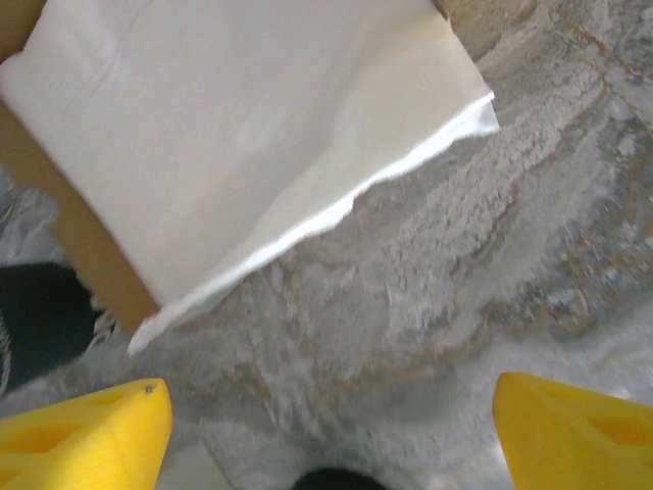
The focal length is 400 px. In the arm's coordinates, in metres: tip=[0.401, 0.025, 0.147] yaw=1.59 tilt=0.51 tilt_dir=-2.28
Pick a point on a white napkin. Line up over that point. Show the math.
White napkin: at (220, 128)
Spot straight below the gripper: (423, 287)
Gap right in the image ≈ -0.098 m
Gap up in the image ≈ 0.084 m
Image right, in the arm's axes = (cos(yaw), sin(yaw)) = (cos(1.59), sin(1.59)) = (-0.019, 1.000)
Image up, in the arm's axes = (-sin(yaw), cos(yaw)) = (-1.000, -0.019)
Move = gap right · image right + gap up · image up = -0.098 · (-0.019, 1.000) + 0.084 · (-1.000, -0.019) = (-0.082, -0.100) m
Goal = tip + move = (0.401, 0.025) + (-0.082, -0.100) = (0.319, -0.075) m
Length of the move = √((-0.082)² + (-0.100)²) = 0.129 m
Lined up before moving (within 0.02 m)? 0.129 ≥ 0.02, so no
